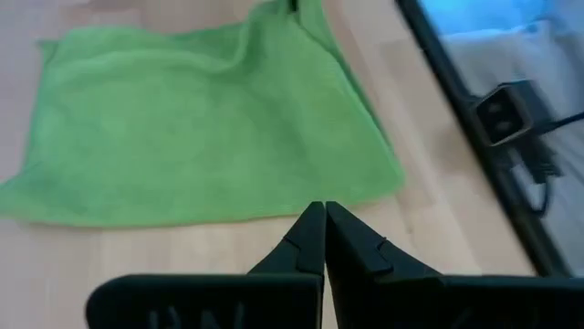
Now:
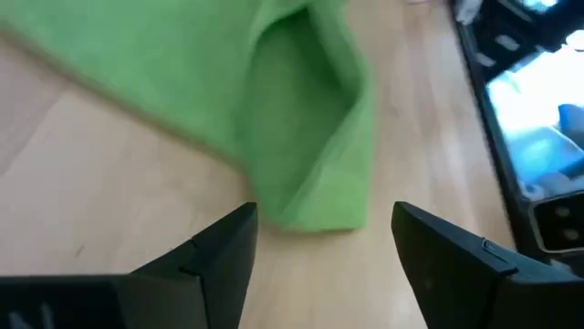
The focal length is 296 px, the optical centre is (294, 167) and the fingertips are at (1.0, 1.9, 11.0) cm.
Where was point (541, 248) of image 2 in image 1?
[488, 143]
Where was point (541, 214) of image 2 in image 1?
[481, 113]
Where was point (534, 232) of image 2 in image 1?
[481, 131]
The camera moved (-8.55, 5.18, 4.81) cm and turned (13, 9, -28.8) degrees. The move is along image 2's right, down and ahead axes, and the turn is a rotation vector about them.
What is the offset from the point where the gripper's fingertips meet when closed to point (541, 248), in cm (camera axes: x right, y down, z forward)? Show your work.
In image 1: (488, 143)
Lens distortion: small
With the camera's turn undone = (488, 143) rotated by (-13, -9, 28.8) degrees = (407, 289)
Disparity in x = 407 − 541 = -134 px
Pixels from centre = 407 − 294 = 113 px
Depth = (focal length × move right − pixels from centre × move ahead) ÷ disparity = (296 × (-8.55) − 113 × 4.81) ÷ (-134) = (-2530.8 − 543.53) ÷ (-134) = -3074.33 ÷ (-134) = 22.9 cm
Right of the camera ≈ 19.4 cm
Down from the camera ≈ 6.3 cm
From the fingertips = (right, down, depth) − fingertips = (19.4, 6.3, 22.9) − (1.0, 1.9, 11.0) = (18.4, 4.4, 11.9) cm
Is that point where the fingertips would close? no
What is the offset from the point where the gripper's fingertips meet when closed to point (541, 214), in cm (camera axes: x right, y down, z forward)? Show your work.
In image 1: (481, 113)
Lens distortion: small
With the camera's turn undone = (481, 113) rotated by (-13, -9, 28.8) degrees = (412, 259)
Disparity in x = 412 − 541 = -129 px
Pixels from centre = 412 − 294 = 118 px
Depth = (focal length × move right − pixels from centre × move ahead) ÷ disparity = (296 × (-8.55) − 118 × 4.81) ÷ (-129) = (-2530.8 − 567.58) ÷ (-129) = -3098.38 ÷ (-129) = 24.0 cm
Right of the camera ≈ 20.3 cm
Down from the camera ≈ 3.9 cm
From the fingertips = (right, down, depth) − fingertips = (20.3, 3.9, 24.0) − (1.0, 1.9, 11.0) = (19.3, 2.0, 13.0) cm
Is that point where the fingertips would close? no
